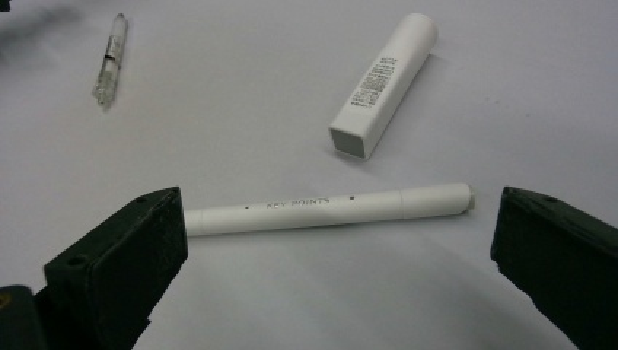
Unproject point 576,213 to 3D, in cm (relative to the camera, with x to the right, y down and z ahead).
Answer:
(5.8, 0.8, 6.8)

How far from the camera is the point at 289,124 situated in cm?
18.4

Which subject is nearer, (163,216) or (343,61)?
(163,216)

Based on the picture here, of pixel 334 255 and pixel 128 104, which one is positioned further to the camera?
pixel 128 104

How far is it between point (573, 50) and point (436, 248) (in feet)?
0.450

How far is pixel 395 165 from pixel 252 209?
0.071 metres

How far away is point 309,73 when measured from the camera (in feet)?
0.678

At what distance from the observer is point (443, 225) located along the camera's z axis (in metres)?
0.131

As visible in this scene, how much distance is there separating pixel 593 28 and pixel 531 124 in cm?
8.0

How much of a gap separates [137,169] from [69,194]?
0.046m

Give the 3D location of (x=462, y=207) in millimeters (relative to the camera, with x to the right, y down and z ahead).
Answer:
(62, 13, 127)

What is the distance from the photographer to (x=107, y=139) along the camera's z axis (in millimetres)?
218

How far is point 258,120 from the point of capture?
0.630ft

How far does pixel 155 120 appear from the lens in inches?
8.55

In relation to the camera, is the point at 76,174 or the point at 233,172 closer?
the point at 233,172

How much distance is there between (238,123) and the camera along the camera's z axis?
0.641 ft

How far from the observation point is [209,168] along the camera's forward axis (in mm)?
179

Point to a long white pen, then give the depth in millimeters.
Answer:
(328, 209), 135 millimeters

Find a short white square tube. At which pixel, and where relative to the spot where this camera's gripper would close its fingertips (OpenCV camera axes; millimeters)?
(385,85), offset (29, -50, 42)
